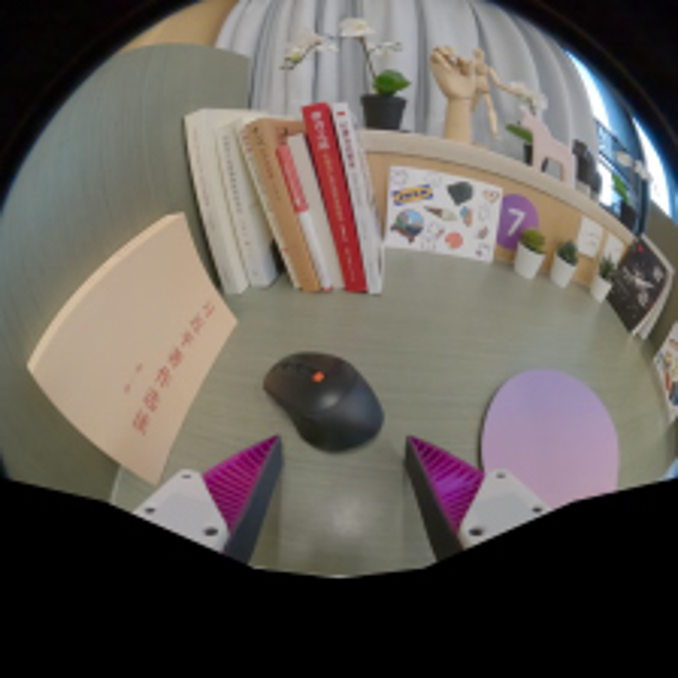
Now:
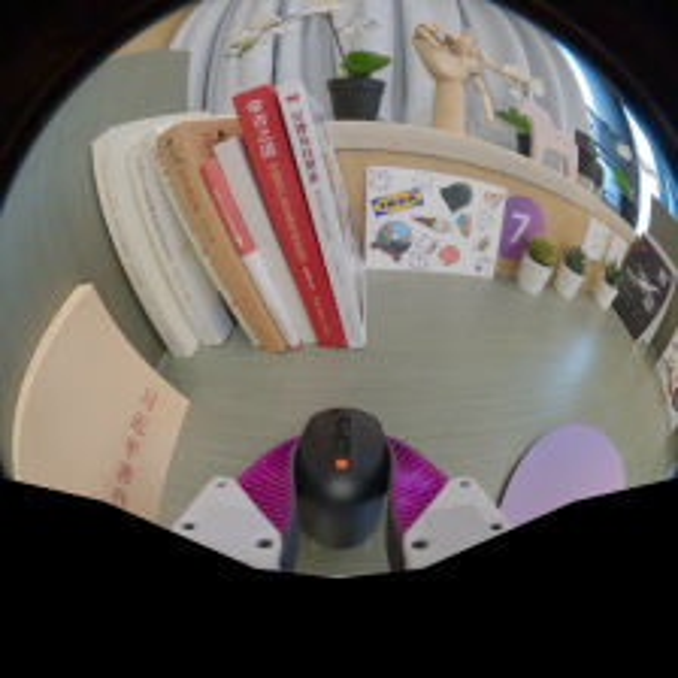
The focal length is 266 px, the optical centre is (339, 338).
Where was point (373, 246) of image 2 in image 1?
[392, 228]
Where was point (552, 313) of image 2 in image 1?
[543, 293]
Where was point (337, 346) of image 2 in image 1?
[359, 291]
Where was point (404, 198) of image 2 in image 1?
[417, 191]
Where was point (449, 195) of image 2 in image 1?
[454, 191]
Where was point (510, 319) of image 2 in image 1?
[502, 291]
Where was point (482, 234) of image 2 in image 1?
[482, 224]
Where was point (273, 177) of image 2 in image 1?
[325, 162]
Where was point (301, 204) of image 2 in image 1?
[342, 181]
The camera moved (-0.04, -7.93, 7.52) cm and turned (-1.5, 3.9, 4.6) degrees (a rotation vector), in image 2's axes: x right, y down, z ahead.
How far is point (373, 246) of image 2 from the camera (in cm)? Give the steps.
Same point in image 1: (392, 228)
Lens distortion: too large to triangulate
Estimated depth ≈ 35.7 cm
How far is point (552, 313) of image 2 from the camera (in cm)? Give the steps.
Same point in image 1: (543, 293)
Lens distortion: too large to triangulate
Estimated depth ≈ 31.4 cm
